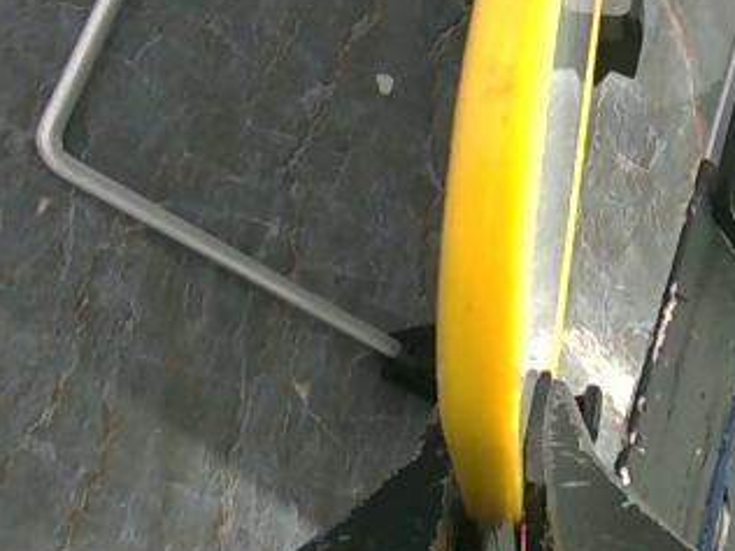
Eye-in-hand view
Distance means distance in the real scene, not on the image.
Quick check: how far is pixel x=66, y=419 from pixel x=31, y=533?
About 2.3 cm.
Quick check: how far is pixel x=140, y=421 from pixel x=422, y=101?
About 13.5 cm.
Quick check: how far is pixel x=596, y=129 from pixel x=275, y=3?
About 15.1 cm.
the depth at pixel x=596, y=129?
I'd say 35.2 cm.
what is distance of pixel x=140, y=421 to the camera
Around 20.4 cm.
